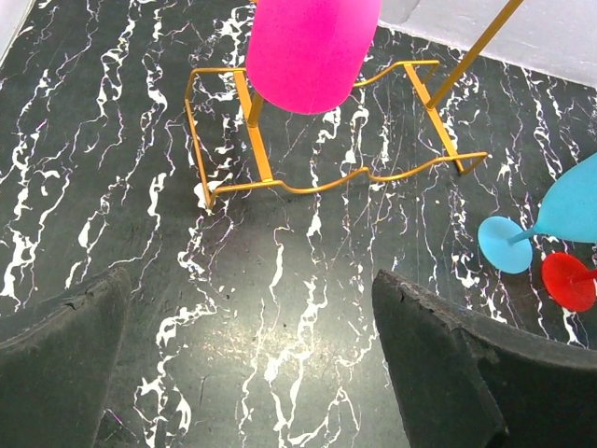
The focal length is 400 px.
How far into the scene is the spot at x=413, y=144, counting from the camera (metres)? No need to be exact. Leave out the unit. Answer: 0.55
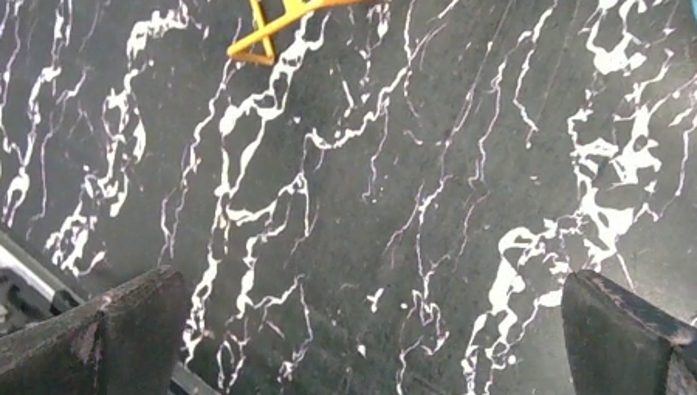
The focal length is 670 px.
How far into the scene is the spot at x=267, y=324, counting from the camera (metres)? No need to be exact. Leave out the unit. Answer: 0.46
